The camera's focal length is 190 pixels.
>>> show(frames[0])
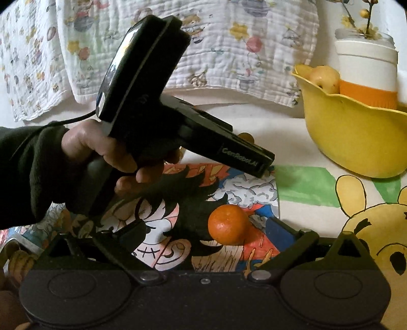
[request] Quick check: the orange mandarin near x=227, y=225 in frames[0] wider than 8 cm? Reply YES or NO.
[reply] NO
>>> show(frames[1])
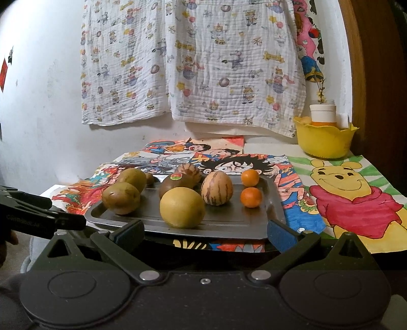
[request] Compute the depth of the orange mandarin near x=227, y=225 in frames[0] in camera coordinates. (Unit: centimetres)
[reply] around 14.0 cm
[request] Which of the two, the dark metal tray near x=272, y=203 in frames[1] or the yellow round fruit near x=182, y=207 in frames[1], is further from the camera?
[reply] the dark metal tray
